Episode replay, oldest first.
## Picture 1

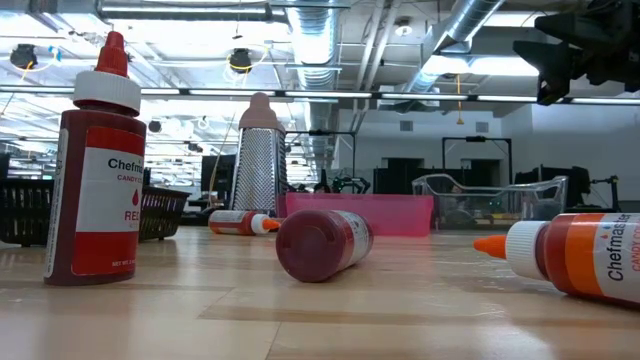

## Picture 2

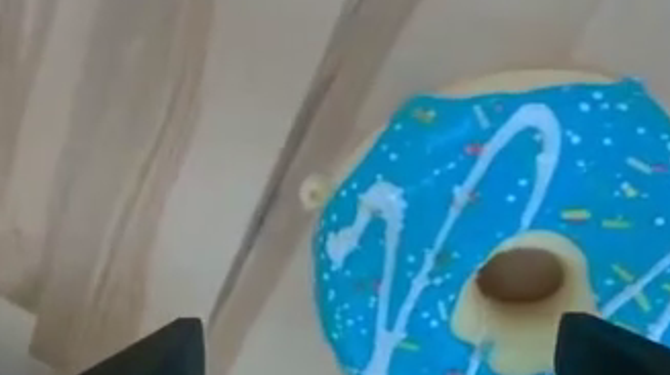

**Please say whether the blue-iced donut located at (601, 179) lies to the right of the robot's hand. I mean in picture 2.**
Yep

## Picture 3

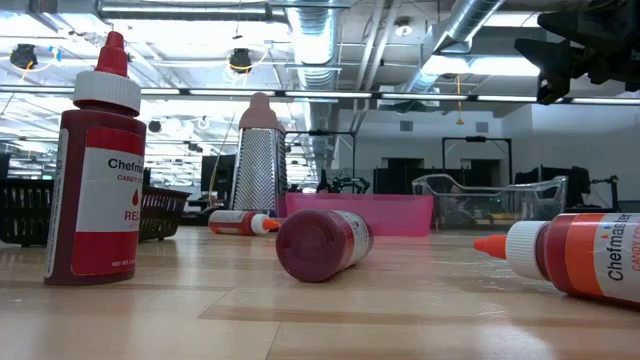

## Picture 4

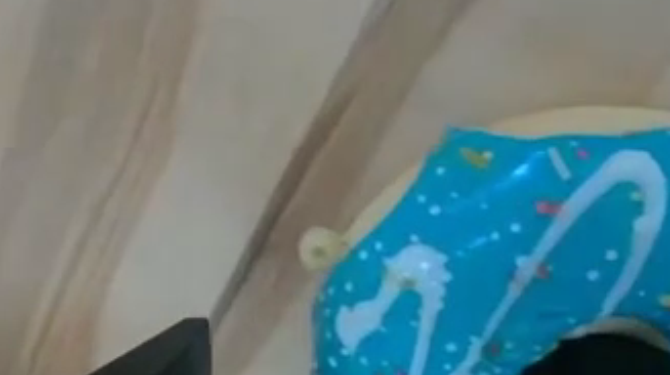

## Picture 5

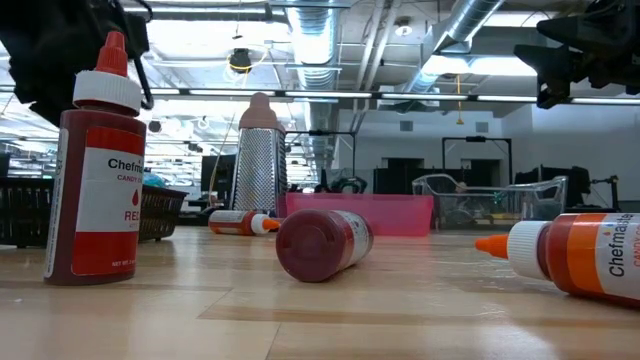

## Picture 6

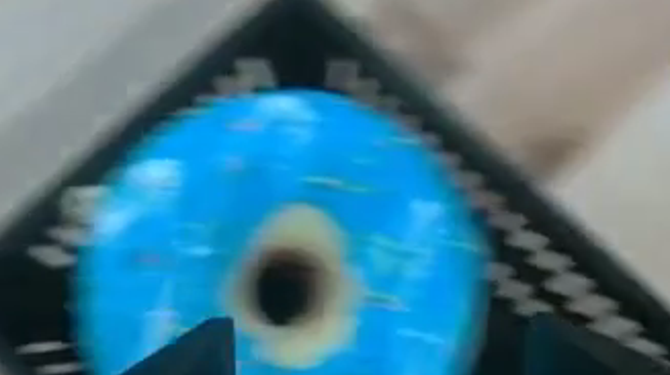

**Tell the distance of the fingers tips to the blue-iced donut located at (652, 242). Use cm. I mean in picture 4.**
4.5

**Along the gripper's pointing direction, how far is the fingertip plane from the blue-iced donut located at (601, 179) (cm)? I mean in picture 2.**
0.8

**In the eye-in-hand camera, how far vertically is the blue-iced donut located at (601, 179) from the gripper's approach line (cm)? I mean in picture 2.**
up by 2.6

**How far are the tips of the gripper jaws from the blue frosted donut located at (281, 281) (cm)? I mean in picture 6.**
3.2

